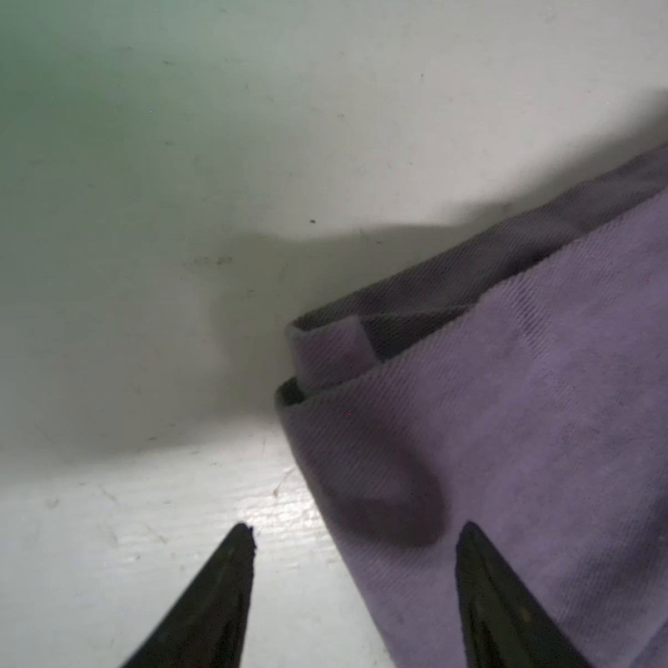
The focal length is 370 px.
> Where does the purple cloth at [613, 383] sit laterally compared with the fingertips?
right by 9.4cm
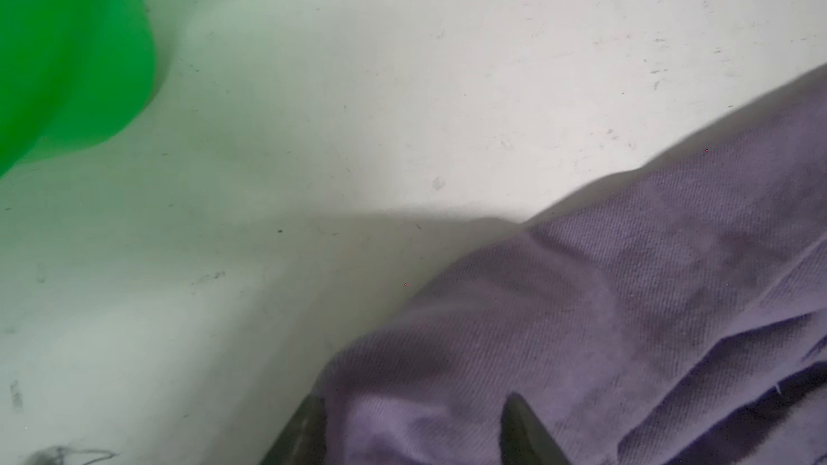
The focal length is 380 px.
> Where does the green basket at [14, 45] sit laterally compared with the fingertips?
left by 7.4cm
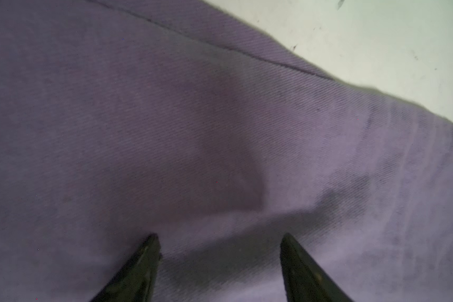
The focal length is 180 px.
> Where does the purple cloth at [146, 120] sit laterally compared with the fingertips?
left by 3.3cm
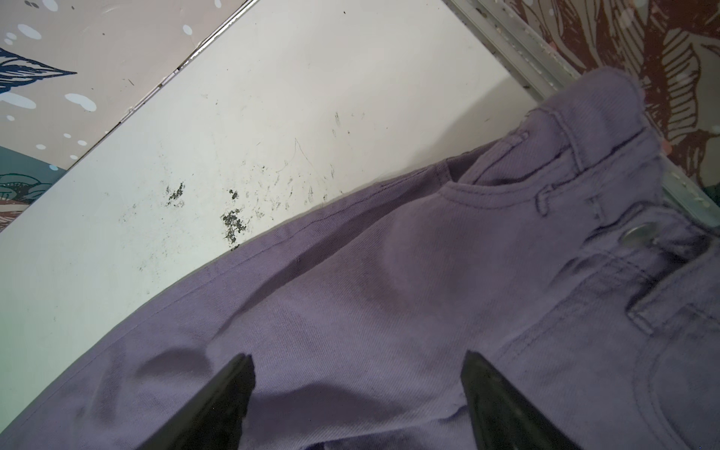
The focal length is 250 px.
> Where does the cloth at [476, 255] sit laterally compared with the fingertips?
right by 6.9cm
